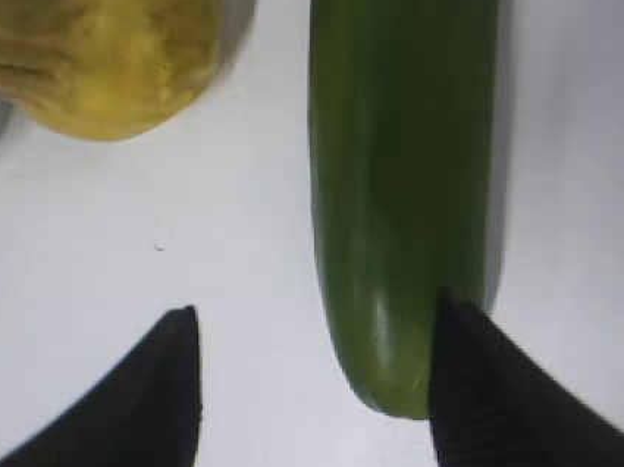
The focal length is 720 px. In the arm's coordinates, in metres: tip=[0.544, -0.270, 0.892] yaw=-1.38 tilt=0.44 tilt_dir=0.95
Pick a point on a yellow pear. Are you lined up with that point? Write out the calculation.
Yellow pear: at (75, 11)
Going straight down, the gripper lands at: (384, 279)
Error right in the picture ≈ -0.070 m
Error up in the picture ≈ 0.063 m
Picture right, in the arm's axes = (cos(yaw), sin(yaw)) = (cos(-1.38), sin(-1.38)) = (0.190, -0.982)
Picture up, in the arm's axes = (-sin(yaw), cos(yaw)) = (0.982, 0.190)
Move = error right × picture right + error up × picture up = -0.070 × (0.190, -0.982) + 0.063 × (0.982, 0.190) = (0.049, 0.081) m
New position = tip + move = (0.544, -0.270) + (0.049, 0.081) = (0.593, -0.189) m
Distance to move = √(0.049² + 0.081²) = 0.095 m
Lined up (within 0.02 m)? 0.095 ≥ 0.02, so no
